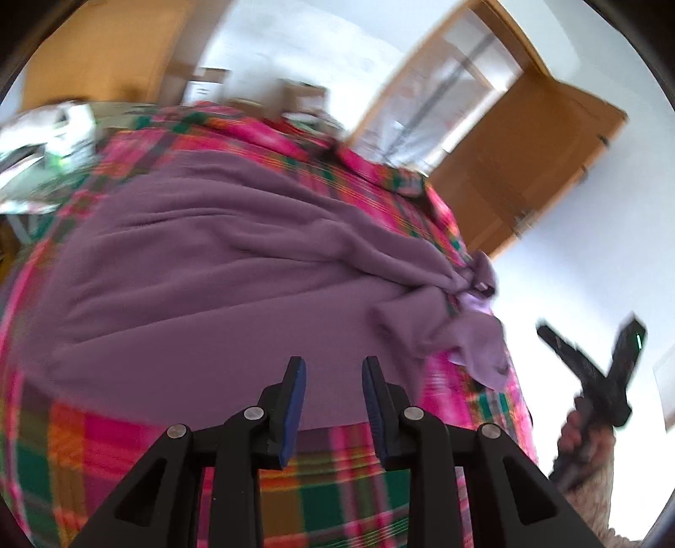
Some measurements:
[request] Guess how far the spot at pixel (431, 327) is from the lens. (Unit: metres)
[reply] Around 0.265 metres
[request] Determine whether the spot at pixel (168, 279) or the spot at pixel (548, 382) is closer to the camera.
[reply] The spot at pixel (168, 279)
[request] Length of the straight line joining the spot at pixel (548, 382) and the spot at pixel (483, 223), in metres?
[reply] Around 0.995 metres
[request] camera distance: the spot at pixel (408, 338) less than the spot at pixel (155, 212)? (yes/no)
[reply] No
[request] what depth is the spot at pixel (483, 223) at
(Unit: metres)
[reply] Around 1.280 metres
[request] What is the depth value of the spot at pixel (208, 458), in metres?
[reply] Around 0.063 metres
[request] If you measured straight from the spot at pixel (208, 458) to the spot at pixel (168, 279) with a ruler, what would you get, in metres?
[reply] Around 0.139 metres
